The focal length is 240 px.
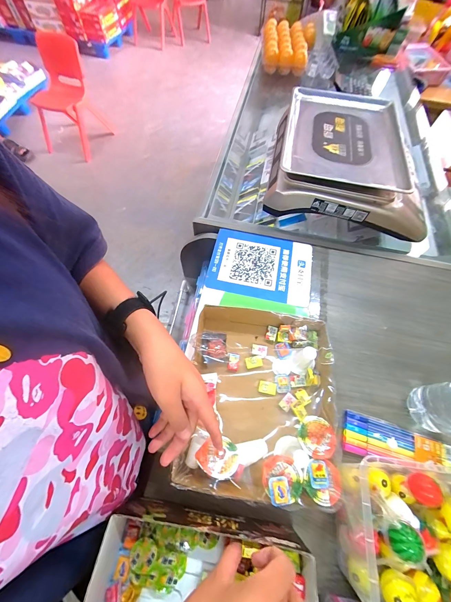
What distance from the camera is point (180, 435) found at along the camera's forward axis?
266 millimetres

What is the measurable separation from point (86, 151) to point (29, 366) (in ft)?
7.868

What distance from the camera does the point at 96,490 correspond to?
222 mm

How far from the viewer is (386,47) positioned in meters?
1.007

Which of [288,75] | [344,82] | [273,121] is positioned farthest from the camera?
[273,121]

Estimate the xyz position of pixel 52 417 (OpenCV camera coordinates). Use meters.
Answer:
(-0.122, 0.082, 0.172)

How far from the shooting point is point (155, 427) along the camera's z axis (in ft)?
0.940

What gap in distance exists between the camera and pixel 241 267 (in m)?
0.487

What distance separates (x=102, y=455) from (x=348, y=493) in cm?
29.2

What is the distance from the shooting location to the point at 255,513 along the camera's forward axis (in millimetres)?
317

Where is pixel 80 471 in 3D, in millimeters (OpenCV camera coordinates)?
(-123, 143, 205)

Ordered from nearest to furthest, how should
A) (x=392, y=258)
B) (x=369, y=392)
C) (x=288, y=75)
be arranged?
(x=369, y=392) < (x=392, y=258) < (x=288, y=75)

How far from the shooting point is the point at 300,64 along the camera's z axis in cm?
85.2

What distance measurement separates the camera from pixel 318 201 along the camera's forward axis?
19.09 inches

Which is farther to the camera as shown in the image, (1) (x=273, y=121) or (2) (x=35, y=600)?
(1) (x=273, y=121)

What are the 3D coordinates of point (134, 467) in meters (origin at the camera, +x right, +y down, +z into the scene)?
(-0.108, 0.198, 0.290)

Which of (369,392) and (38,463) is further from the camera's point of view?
(369,392)

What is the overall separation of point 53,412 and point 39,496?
0.058 metres

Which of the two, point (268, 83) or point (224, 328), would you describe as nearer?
point (224, 328)

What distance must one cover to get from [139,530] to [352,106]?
3.008 ft

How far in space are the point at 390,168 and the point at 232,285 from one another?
385 millimetres

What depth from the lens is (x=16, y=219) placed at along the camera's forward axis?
18.5 cm

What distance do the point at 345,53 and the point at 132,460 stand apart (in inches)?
64.21
